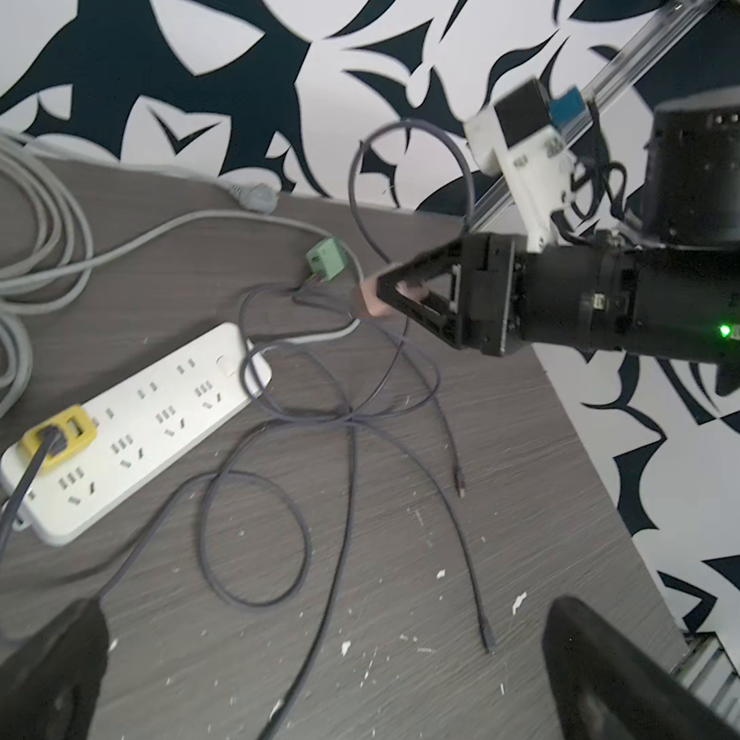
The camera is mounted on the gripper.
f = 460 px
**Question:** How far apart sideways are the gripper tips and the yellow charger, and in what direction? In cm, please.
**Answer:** 16.3 to the left

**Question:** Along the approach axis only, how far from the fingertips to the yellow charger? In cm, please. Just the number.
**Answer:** 19.8

